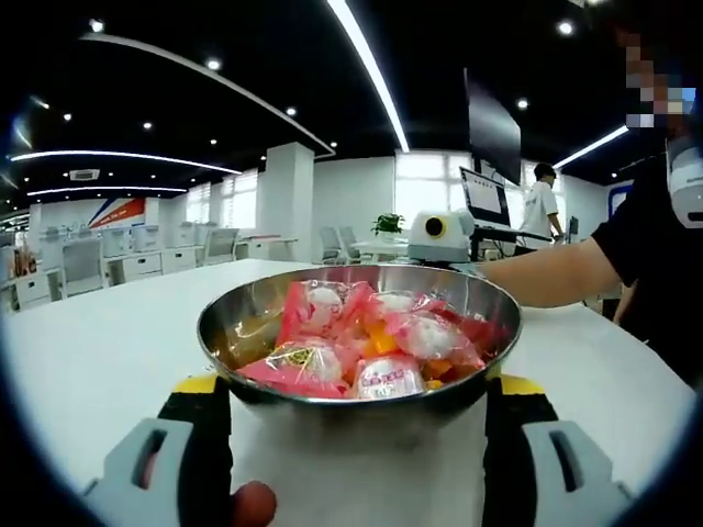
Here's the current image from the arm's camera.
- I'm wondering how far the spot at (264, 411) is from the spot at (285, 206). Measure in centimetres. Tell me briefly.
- Roughly 423.7 centimeters in a straight line.
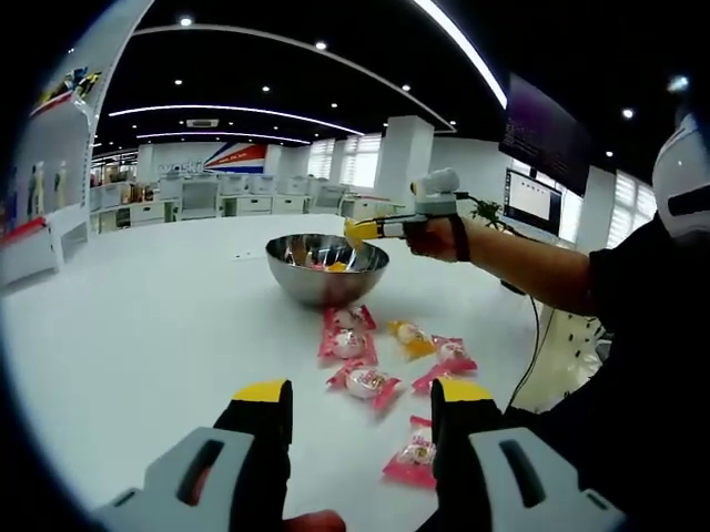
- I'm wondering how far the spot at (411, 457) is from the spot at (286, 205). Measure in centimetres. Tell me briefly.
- Roughly 264.1 centimeters in a straight line.
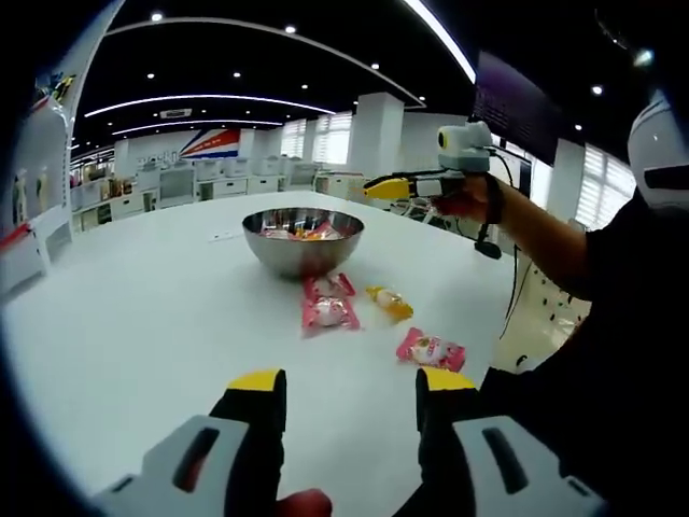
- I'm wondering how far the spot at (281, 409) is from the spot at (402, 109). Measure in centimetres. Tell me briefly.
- Roughly 517.1 centimeters in a straight line.
